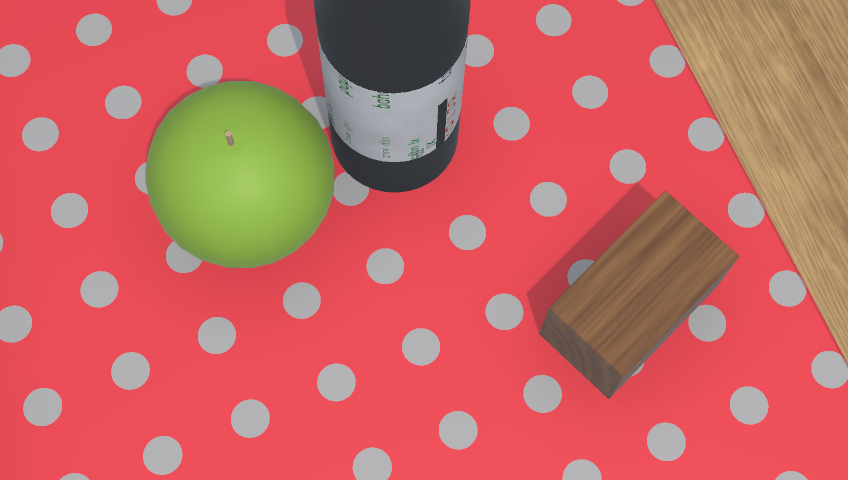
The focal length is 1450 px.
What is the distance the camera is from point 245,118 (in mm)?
606

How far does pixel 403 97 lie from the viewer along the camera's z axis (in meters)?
0.571

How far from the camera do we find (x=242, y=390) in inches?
25.45

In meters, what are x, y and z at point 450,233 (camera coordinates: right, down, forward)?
(0.012, -0.003, 0.670)

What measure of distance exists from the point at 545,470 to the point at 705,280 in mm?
109

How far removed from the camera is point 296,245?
62.8 centimetres

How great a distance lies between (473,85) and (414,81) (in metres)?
0.137

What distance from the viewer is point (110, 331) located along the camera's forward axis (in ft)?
2.145

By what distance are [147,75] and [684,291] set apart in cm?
27.3

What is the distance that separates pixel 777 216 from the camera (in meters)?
1.615

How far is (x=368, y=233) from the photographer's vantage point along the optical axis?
2.196 ft

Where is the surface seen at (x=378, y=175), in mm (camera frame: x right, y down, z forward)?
(-21, -29, 656)

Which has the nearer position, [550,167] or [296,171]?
[296,171]

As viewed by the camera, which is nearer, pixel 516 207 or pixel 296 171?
pixel 296 171

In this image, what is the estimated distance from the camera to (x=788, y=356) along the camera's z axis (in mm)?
654

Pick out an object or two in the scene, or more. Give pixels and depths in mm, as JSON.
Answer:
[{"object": "block", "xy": [637, 294], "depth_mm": 614}]

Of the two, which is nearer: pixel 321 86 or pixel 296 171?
pixel 296 171

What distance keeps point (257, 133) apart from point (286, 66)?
3.88 inches
